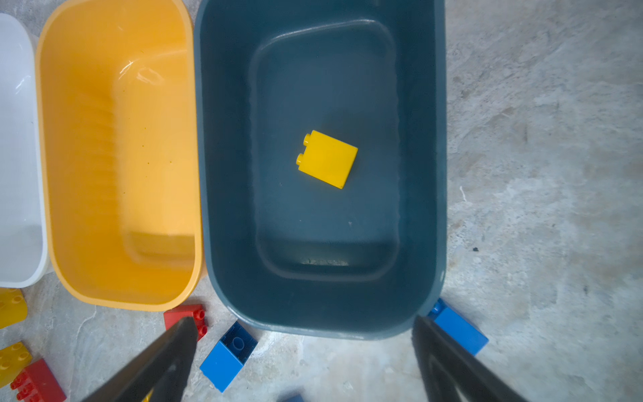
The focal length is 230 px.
**Is the closest approach of the TCP's axis to the dark teal tub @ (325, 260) within 3 centimeters? Write 1 for yes and 0 for no.**
0

**What is the depth value of the blue lego @ (224, 362)? Tell me briefly.**
About 21 centimeters.

**Report the horizontal and vertical correction that brings the gripper in line with the yellow-orange container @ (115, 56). Reply in plain English.**
20 centimeters left and 11 centimeters up in the end effector's frame.

**For the next grasp on the blue lego @ (224, 362), shift left or shift right? Tell me briefly.**
For the blue lego @ (224, 362), it's left.

**How far forward along the tool axis does the dark teal tub sit relative to the gripper's fingertips? Tell me briefly.**
Approx. 11 centimeters.

**What is the forward (approach-axis) distance from the jaw tips to the yellow-orange container? Tell me briefly.**
22 centimeters more.

**Please tell me how far I should go up or down in the tool frame to center on the blue lego @ (224, 362). Tell me briefly.**
A correction of 13 centimeters down.

